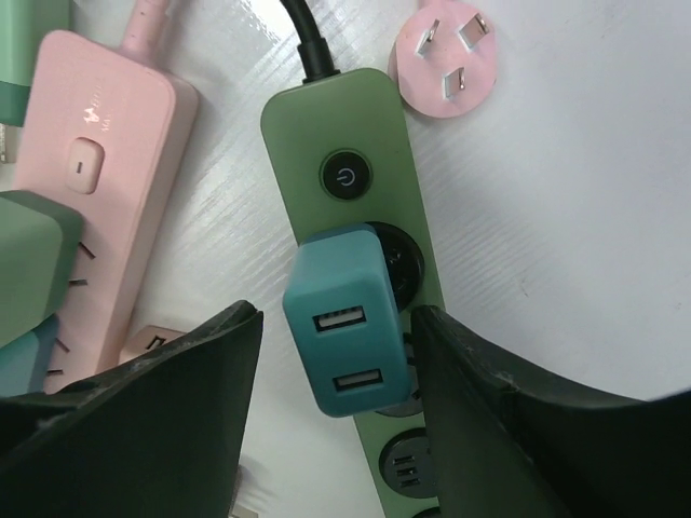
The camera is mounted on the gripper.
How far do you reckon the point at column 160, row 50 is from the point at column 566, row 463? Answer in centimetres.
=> Straight line: 17 cm.
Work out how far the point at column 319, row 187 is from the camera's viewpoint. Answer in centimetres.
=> 14 cm.
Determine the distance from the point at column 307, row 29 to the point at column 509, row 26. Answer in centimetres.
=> Just about 7 cm.
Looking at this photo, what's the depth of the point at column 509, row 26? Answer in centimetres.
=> 15 cm or so.
